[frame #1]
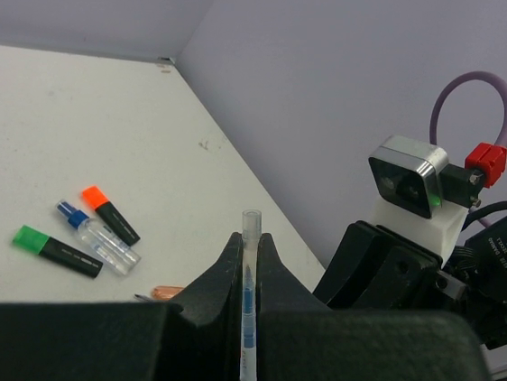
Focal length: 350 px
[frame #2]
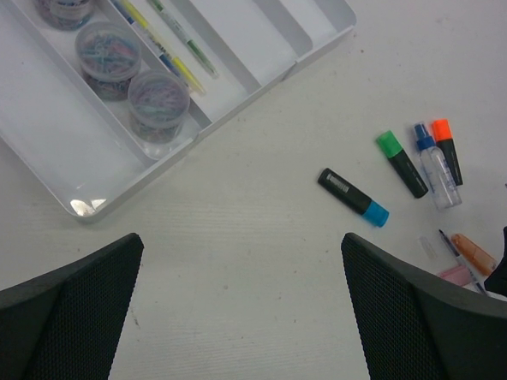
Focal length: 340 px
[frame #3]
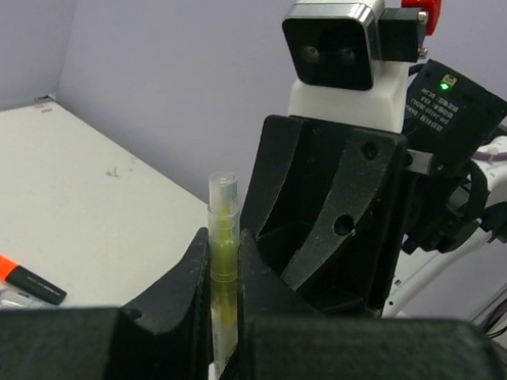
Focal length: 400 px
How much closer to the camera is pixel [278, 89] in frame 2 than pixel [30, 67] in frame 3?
39 cm.

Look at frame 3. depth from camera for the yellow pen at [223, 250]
13 cm.

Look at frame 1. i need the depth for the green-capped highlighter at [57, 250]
44 cm.

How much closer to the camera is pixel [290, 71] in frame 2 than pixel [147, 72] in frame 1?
40 cm.

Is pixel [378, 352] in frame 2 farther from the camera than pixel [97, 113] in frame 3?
No.

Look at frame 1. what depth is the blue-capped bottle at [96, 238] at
47 cm.

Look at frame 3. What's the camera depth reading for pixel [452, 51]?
64 cm.

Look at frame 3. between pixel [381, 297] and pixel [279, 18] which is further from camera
Pixel [279, 18].

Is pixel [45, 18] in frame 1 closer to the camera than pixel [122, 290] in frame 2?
No.

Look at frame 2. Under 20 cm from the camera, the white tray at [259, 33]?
No.

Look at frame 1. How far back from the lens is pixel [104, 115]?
65 cm.

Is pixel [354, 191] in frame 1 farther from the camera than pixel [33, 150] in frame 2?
Yes.

